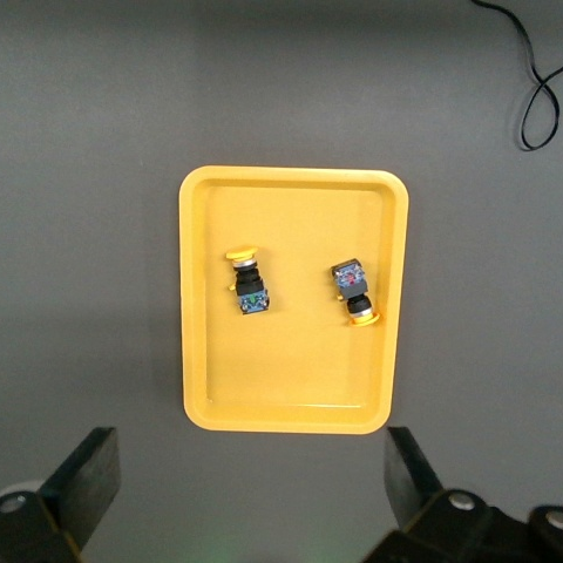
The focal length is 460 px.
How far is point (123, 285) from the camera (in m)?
0.579
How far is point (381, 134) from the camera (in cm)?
53.2
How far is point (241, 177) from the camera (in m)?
0.518
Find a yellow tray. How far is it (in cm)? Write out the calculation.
Location: (289, 368)
Opposite edges: (287, 430), (294, 169)
Span in pixels = sqrt((294 - 287)^2 + (430 - 169)^2) = 261 px
Real span ≈ 33.0 cm
Distance = focal length * real span / span in pixels = 460 * 33.0 / 261 = 58.2 cm
